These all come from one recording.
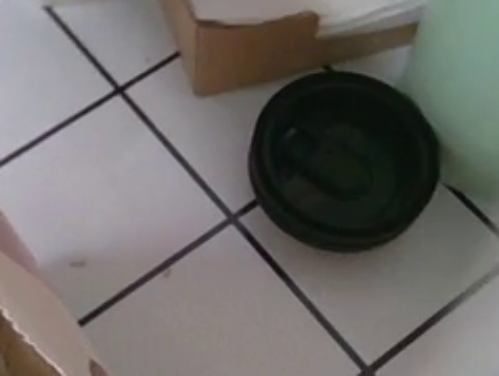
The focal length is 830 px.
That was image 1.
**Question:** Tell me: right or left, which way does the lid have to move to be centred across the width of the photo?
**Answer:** left

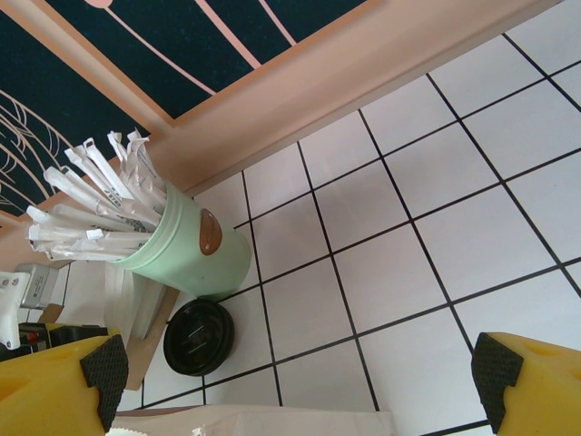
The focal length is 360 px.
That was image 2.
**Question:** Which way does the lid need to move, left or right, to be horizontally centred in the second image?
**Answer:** right

